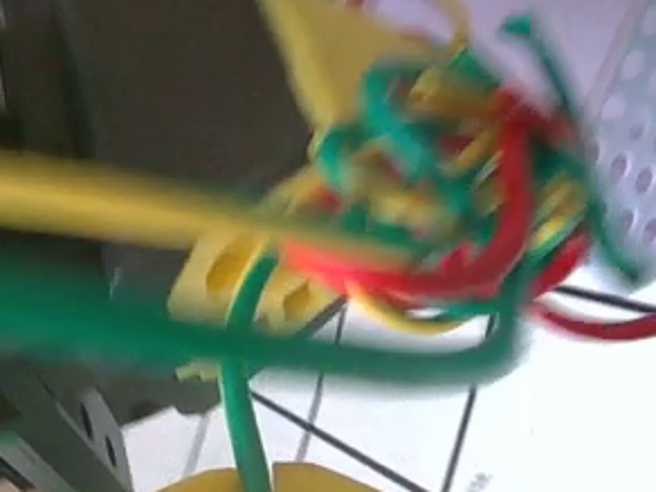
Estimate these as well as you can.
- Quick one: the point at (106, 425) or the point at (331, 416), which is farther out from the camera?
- The point at (331, 416).
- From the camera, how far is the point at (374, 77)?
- About 12.4 cm.
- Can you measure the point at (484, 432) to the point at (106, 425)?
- About 24.9 cm.
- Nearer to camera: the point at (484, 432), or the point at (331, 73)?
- The point at (331, 73).
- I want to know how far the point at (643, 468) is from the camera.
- About 32.2 cm.
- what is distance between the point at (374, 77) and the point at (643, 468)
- About 24.4 cm.
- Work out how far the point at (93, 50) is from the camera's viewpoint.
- About 13.5 cm.
